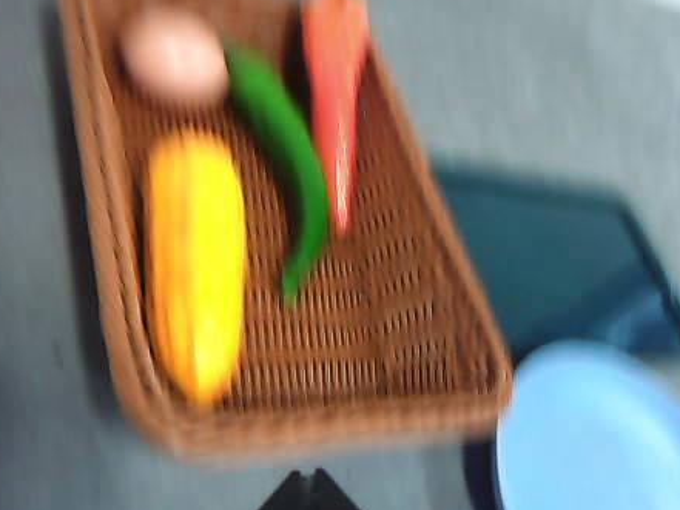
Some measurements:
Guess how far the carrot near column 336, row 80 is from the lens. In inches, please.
16.2 in

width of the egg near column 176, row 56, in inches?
2.2 in

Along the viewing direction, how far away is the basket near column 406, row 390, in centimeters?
36.3 cm

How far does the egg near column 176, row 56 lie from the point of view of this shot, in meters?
0.380 m

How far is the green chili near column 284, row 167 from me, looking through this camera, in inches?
15.6 in

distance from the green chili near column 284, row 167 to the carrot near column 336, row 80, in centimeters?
6.3 cm

